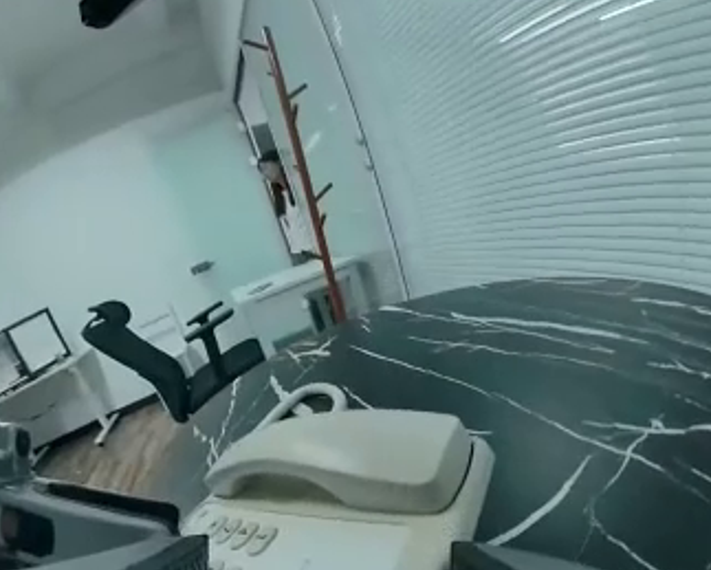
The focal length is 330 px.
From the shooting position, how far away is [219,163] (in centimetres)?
295.2

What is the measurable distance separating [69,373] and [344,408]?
3.251m

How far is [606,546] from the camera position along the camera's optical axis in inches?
4.80

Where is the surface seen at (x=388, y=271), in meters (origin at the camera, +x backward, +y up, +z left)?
(-1.394, 0.056, -0.135)

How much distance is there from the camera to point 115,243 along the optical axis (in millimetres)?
2665

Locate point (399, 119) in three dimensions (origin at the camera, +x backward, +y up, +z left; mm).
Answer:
(-1026, 508, -134)

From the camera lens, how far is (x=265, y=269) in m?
3.143

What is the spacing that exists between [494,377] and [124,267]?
3268 mm

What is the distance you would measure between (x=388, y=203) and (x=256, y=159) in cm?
225.6

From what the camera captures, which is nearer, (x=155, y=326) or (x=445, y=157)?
(x=445, y=157)

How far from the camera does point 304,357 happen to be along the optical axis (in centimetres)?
55.5

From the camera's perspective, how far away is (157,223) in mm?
2789

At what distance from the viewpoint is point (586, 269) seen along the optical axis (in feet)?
2.004

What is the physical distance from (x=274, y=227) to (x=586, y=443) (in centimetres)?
315.5

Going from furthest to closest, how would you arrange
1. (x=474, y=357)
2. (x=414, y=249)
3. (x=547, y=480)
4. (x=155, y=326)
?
(x=155, y=326), (x=414, y=249), (x=474, y=357), (x=547, y=480)

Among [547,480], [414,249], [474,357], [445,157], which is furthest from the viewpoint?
[414,249]

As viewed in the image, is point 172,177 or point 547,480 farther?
point 172,177

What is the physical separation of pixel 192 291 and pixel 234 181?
107.7cm

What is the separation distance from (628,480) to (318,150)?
170.0 cm

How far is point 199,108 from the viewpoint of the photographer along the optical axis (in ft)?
9.394

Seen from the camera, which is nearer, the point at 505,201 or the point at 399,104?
the point at 505,201

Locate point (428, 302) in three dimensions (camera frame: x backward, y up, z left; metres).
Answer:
(-0.675, -0.032, -0.147)

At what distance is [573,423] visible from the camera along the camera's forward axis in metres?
0.230
